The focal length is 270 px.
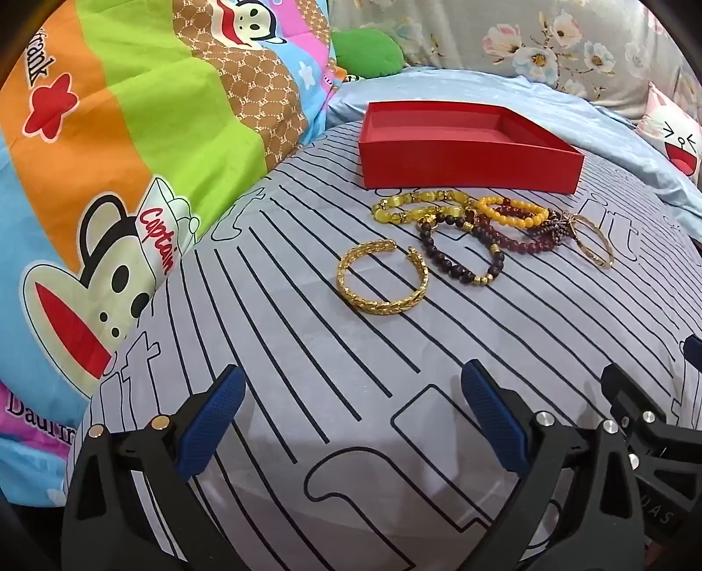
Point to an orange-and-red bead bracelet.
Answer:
(513,213)

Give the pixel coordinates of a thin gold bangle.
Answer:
(594, 242)

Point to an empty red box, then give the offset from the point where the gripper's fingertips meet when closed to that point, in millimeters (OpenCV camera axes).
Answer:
[465,162], offset (106, -148, 83)

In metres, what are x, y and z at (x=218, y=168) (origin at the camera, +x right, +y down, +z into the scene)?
(-0.155, -0.139, 0.270)

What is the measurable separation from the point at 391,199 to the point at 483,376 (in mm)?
171

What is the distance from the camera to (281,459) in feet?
0.342

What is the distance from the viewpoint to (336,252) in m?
0.195

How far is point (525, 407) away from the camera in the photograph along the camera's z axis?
7.0 centimetres

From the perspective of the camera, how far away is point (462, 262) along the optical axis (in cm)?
17.2

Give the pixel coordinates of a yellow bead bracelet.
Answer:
[414,211]

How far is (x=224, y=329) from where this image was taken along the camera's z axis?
0.161 metres

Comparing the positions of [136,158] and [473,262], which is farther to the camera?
[136,158]

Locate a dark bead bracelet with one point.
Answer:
[456,259]

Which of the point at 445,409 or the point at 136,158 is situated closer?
the point at 445,409

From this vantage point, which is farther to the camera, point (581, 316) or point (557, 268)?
point (557, 268)

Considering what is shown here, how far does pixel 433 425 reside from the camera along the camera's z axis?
0.107 metres

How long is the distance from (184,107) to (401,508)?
15.73 inches

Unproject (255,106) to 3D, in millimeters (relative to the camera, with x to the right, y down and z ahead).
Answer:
(-138, -258, 310)

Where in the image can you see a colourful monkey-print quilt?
[110,154]

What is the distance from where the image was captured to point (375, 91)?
0.508 meters

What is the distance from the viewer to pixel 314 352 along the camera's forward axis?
14.4 cm

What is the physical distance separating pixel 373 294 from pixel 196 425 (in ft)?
0.403

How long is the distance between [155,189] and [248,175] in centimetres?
11.9
